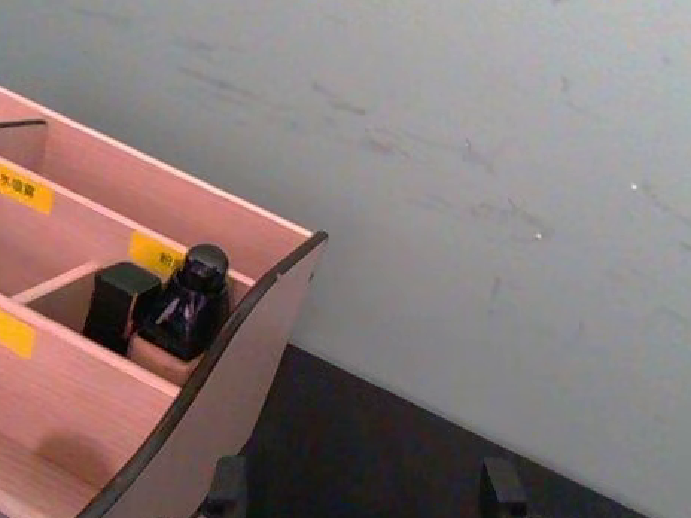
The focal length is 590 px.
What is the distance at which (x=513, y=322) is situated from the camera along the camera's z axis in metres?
0.41

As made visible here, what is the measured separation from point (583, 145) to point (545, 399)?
0.18 meters

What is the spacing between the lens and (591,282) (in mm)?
388

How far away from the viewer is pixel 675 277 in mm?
374

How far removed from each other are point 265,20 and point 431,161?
0.472 ft

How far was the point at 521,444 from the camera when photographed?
0.44 m

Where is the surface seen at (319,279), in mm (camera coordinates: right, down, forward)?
(-20, 16, 439)

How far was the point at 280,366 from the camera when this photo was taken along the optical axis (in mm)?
420

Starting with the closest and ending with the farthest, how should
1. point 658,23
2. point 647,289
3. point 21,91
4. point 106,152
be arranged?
point 106,152 → point 658,23 → point 647,289 → point 21,91

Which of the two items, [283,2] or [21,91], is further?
[21,91]

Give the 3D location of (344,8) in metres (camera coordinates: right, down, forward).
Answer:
(-0.001, -0.158, 0.378)

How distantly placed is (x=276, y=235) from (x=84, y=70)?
25.2cm

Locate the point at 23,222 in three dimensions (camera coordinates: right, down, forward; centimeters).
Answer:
(-15.1, -1.7, 27.2)

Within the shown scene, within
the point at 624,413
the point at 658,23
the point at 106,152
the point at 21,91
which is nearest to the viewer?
the point at 106,152

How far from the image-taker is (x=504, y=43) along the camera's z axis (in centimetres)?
36.0

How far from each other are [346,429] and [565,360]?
0.527 feet

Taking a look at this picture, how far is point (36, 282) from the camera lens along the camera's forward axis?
0.28 meters

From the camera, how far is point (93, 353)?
0.671 ft

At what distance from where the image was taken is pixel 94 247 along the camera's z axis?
0.27 meters

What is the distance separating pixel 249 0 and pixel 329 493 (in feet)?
1.04

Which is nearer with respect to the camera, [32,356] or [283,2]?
[32,356]

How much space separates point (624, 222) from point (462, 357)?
0.14 metres

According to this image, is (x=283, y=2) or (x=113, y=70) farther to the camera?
(x=113, y=70)
